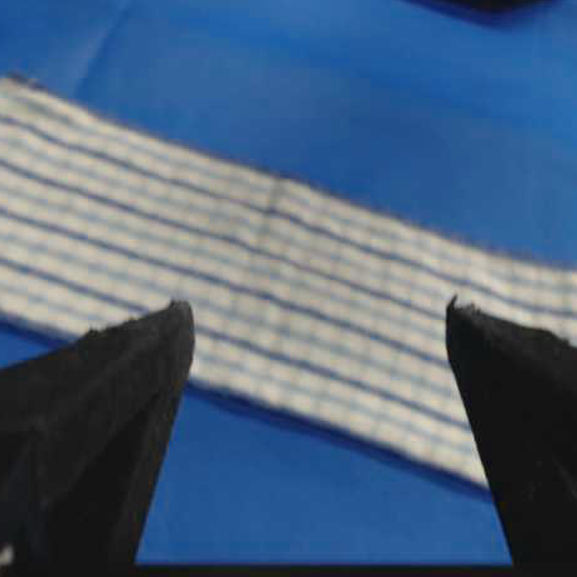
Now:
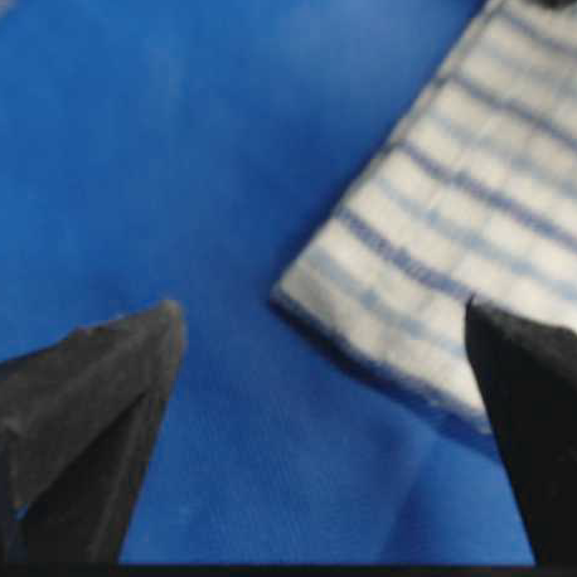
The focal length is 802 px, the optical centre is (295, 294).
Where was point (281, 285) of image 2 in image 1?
out of view
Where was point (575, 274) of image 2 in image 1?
[14, 229]
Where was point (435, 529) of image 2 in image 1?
out of view
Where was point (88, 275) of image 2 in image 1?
out of view
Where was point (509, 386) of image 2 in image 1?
on the gripper
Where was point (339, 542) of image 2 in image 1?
out of view
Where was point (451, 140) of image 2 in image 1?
out of view
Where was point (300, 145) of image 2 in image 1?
out of view
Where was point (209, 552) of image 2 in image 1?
out of view
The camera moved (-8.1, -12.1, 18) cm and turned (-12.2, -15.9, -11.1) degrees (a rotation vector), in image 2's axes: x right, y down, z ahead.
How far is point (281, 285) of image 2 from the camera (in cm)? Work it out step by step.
Match in image 1: out of view, so can't triangulate
Depth ~ 19.1 cm
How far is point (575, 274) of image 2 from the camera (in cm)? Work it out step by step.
Match in image 1: (14, 229)
Lens distortion: small
Corrected for the turn = (14, 229) rotated by (12.2, 15.9, 11.1) degrees = (273, 28)
Shift in x = 273 - 575 = -302 px
Pixels from centre = 273 - 295 = -22 px
Depth = (focal length * move right - pixels from centre * move ahead) / shift = (802 * (-8.1) - (-22) * 18) / (-302) = (-6496.2 - (-396)) / (-302) = -6100.2 / (-302) = 20.2 cm
